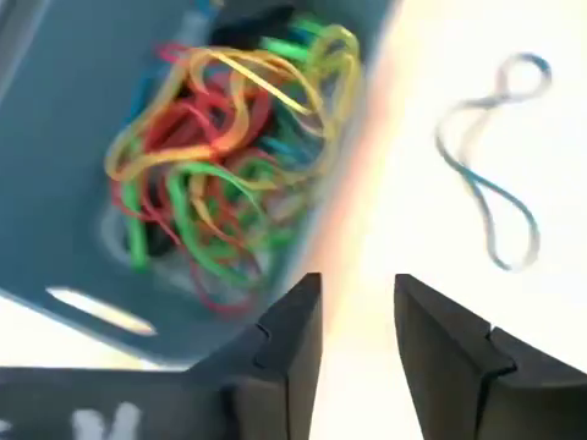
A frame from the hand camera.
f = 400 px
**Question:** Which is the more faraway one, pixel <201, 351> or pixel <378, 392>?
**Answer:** Pixel <378, 392>

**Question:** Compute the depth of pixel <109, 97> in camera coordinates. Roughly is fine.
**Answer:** Approximately 22 centimetres

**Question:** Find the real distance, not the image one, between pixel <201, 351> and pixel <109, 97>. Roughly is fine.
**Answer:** Approximately 15 centimetres

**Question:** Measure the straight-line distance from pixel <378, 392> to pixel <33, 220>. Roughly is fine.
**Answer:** Approximately 19 centimetres

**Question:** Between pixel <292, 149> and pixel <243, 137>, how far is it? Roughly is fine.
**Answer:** Approximately 3 centimetres

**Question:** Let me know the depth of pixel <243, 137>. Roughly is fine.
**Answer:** Approximately 20 centimetres

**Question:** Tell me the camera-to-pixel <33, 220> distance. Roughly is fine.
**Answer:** Approximately 19 centimetres

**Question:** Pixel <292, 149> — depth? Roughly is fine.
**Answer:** Approximately 22 centimetres

